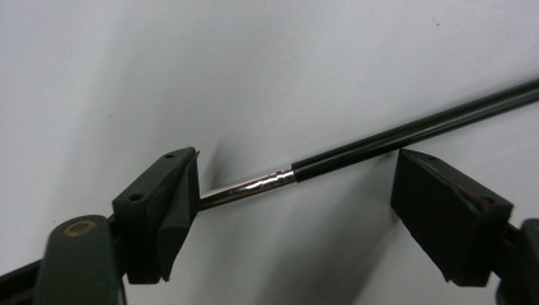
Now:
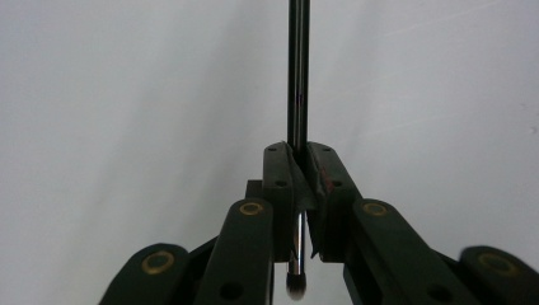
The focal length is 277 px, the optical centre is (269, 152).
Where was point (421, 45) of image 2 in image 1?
out of view
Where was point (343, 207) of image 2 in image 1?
on the gripper
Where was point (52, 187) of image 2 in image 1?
[76, 187]
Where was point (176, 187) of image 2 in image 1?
[283, 195]
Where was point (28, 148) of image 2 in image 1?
[32, 122]
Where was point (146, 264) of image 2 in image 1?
on the gripper
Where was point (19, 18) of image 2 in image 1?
out of view
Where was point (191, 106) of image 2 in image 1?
[315, 52]
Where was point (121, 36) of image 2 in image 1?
out of view
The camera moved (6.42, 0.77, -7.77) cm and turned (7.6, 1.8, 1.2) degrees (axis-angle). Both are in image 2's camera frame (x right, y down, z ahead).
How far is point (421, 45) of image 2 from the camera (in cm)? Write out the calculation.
In image 1: out of view, so can't triangulate
Depth by eye ~ 17.1 cm
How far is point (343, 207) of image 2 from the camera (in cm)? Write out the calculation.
In image 1: it moves with the camera, so can't triangulate
Depth by eye ~ 7.7 cm
